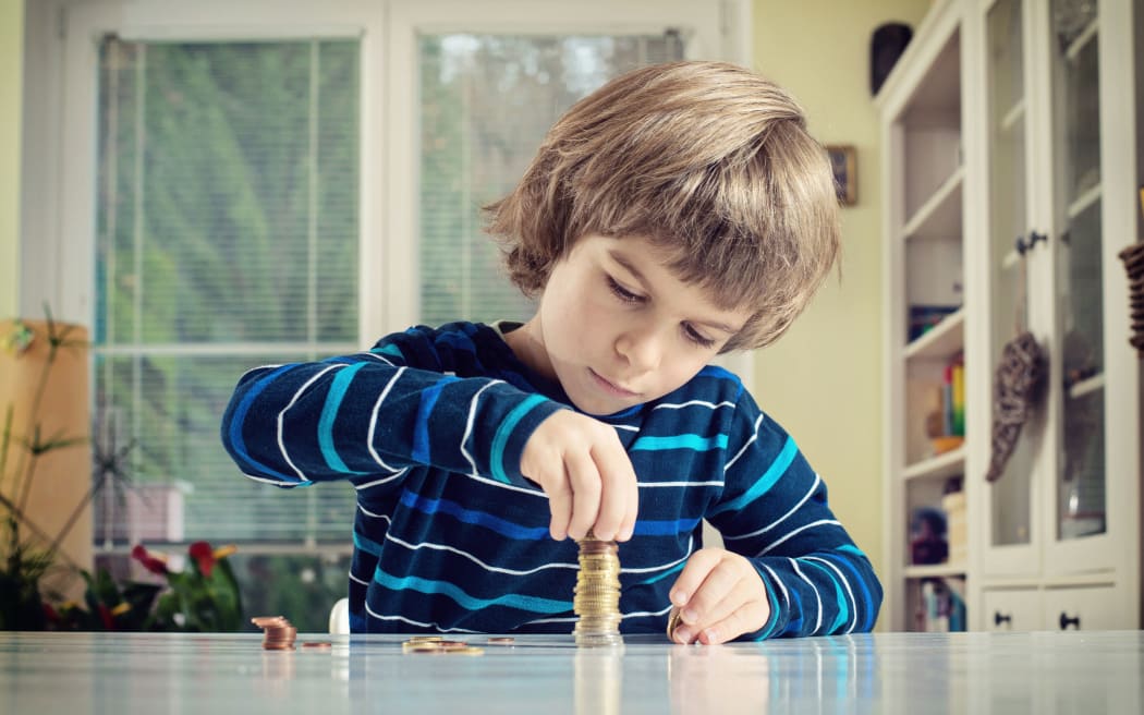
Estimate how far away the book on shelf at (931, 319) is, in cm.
418.4
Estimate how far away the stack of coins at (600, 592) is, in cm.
79.7
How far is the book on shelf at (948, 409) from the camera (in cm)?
386.9
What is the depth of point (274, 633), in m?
0.700
